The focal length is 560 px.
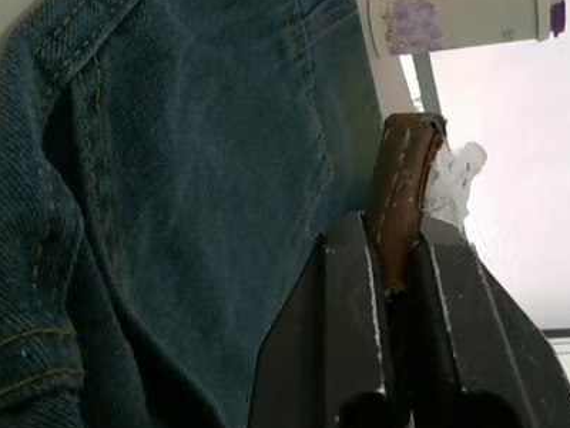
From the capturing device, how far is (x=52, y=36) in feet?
0.477

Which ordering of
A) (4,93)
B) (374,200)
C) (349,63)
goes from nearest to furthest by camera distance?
(374,200), (4,93), (349,63)

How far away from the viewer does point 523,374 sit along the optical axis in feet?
0.200

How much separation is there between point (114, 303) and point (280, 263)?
0.113 m

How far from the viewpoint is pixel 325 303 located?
7.0 cm

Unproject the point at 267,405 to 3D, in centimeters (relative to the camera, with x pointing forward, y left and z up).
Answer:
(6.2, 0.2, -2.1)

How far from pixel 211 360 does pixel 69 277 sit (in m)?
0.080

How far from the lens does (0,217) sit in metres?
0.116

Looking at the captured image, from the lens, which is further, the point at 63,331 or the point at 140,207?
the point at 140,207

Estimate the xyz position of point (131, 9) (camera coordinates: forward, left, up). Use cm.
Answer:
(16.8, 4.5, 6.0)

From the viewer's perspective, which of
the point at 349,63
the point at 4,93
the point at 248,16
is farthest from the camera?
the point at 349,63

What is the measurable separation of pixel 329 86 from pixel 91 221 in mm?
175

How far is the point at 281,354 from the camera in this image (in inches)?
2.64

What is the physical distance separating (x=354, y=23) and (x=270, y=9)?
7.0 cm

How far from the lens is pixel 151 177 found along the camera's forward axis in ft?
0.573

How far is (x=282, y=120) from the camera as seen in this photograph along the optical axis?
258 mm

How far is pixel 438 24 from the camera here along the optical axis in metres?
0.535

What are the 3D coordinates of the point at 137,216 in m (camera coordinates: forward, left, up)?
(0.167, 0.042, -0.001)

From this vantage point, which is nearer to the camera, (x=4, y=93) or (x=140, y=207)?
(x=4, y=93)

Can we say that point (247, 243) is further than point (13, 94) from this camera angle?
Yes

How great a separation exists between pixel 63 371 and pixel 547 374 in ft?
0.273

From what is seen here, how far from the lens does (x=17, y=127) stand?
0.128 meters

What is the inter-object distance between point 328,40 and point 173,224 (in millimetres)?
147
